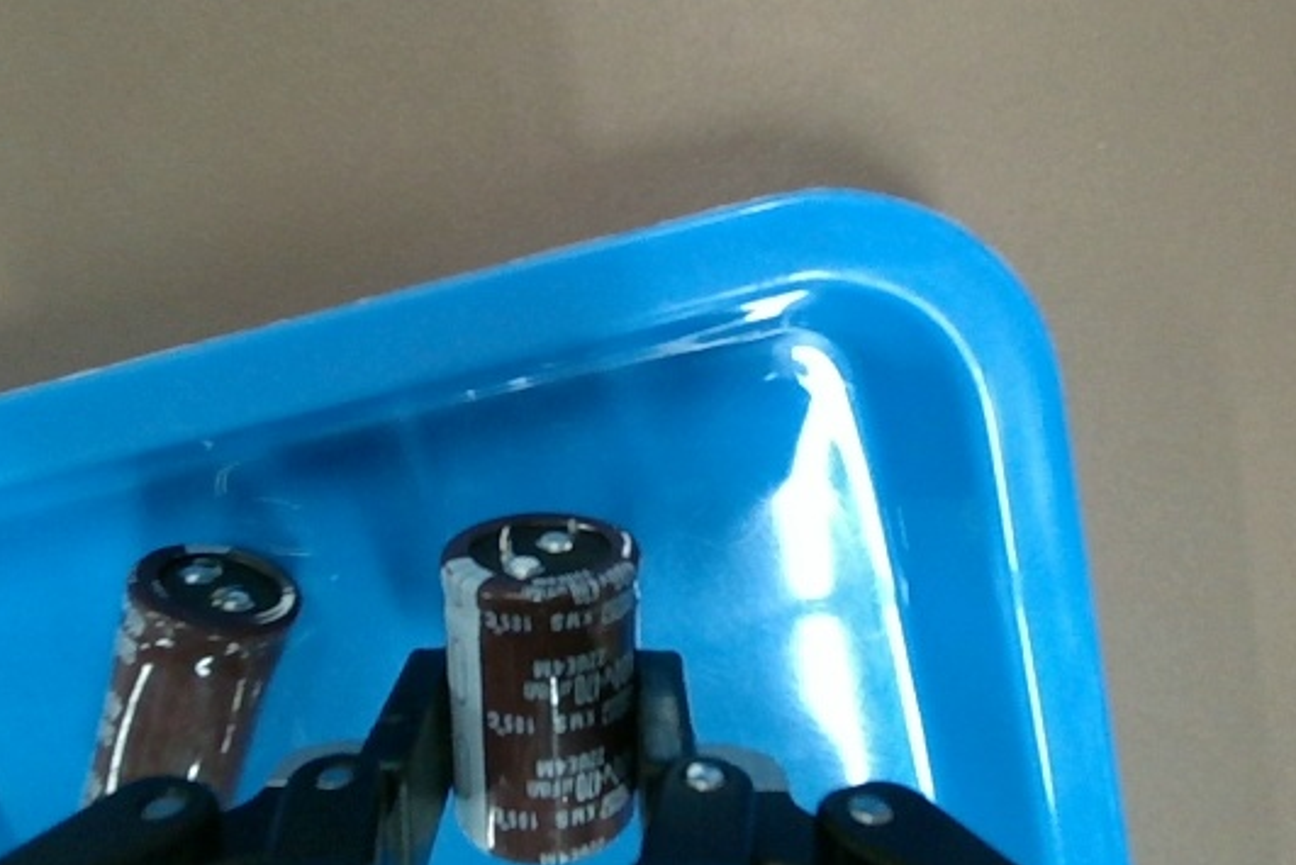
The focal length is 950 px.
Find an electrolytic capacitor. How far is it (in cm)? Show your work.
Pixel: (537, 588)
Opposite edges: (539, 515), (539, 863)
Span in pixels = 863 - 515 = 348 px
Physical span ~ 5.1 cm
Depth = focal length * physical span / span in pixels = 950 * 5.1 / 348 = 13.9 cm
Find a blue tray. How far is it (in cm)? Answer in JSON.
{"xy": [797, 388], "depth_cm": 16.6}
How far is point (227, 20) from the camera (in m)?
0.161
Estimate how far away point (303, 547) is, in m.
0.176
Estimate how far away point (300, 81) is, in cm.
16.3
